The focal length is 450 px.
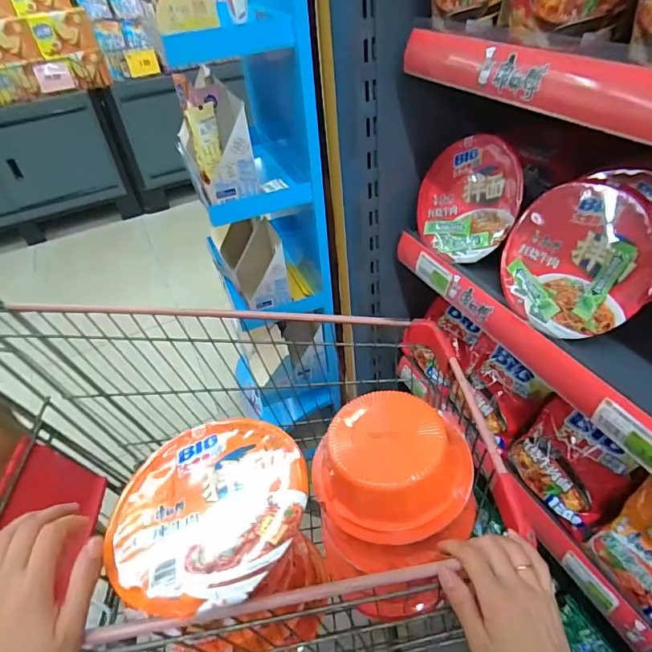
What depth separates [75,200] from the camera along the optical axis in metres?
2.191

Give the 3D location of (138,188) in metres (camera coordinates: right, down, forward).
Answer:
(-0.941, -0.691, 2.271)

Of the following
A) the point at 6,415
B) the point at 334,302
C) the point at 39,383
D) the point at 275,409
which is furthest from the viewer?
the point at 275,409

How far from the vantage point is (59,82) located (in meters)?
1.875

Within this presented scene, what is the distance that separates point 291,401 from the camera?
1307 mm

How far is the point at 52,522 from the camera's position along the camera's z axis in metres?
0.367

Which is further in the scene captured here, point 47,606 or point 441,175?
point 441,175

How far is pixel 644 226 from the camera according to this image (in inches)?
18.60

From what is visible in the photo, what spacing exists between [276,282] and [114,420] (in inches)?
15.30

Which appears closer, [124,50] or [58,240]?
[124,50]

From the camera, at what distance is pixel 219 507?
0.410m

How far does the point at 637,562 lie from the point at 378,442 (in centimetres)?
37.0

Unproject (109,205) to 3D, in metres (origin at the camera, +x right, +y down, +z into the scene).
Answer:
(-1.089, -0.608, 2.277)

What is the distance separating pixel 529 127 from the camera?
676mm

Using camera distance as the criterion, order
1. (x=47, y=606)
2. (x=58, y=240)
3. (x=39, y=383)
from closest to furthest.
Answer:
(x=47, y=606) < (x=39, y=383) < (x=58, y=240)

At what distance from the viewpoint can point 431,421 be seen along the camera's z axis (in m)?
0.503

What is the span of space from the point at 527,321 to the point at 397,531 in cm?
30.1

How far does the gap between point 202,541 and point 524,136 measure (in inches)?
27.36

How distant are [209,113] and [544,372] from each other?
2.060ft

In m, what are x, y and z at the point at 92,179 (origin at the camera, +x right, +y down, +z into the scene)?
(-1.116, -0.701, 2.164)

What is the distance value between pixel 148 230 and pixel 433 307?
70.80 inches

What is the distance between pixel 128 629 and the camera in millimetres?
362

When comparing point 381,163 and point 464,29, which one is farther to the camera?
point 381,163
